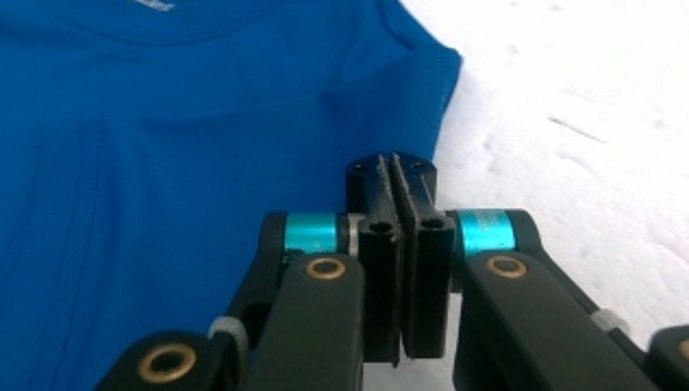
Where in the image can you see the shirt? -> <98, 155>
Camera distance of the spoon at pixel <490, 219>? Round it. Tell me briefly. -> I can't find the spoon in this picture.
